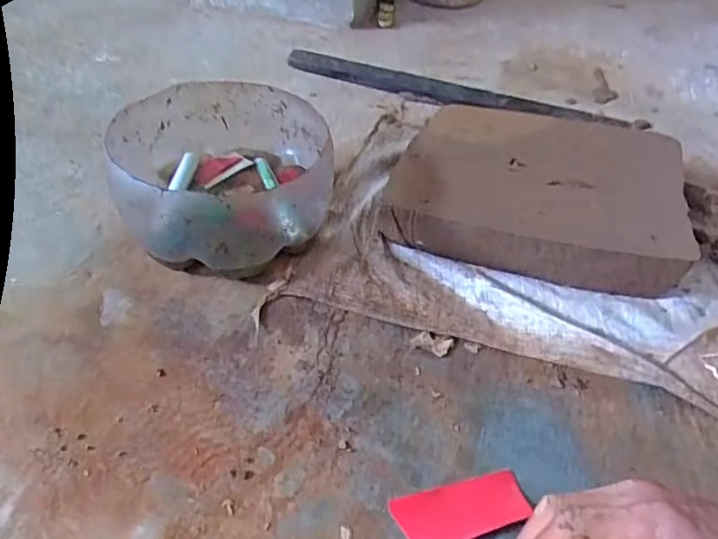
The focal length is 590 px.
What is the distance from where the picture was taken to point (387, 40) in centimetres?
118.1

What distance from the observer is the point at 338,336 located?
23.74 inches

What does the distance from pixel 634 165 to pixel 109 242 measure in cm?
64.4

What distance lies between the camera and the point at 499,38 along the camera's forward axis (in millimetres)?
1191

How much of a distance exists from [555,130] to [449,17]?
2.100 feet

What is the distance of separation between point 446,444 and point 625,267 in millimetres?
284

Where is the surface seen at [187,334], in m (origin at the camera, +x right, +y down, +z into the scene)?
(-0.174, 0.066, 0.594)

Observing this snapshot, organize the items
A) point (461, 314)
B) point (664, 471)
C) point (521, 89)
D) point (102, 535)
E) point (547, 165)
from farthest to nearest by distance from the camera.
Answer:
point (521, 89), point (547, 165), point (461, 314), point (664, 471), point (102, 535)

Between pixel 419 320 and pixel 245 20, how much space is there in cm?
83.0

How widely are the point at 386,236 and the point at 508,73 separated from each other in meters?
0.54

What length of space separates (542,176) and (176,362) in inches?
18.09

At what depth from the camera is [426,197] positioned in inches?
26.13

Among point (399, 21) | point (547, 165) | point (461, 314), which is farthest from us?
point (399, 21)

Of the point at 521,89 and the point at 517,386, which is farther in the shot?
the point at 521,89

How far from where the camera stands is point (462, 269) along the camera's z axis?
0.66 meters

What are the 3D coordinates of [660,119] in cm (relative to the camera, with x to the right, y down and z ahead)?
(49.2, -24.5, 95.6)

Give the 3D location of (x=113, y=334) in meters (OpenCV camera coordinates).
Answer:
(-0.247, 0.065, 0.589)

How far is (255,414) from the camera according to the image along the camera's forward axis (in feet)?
1.74

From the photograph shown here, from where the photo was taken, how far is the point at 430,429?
0.53 metres

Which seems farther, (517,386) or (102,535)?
(517,386)

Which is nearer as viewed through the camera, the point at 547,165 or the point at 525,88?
the point at 547,165

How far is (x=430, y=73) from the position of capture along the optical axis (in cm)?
111.9

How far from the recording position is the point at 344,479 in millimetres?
492
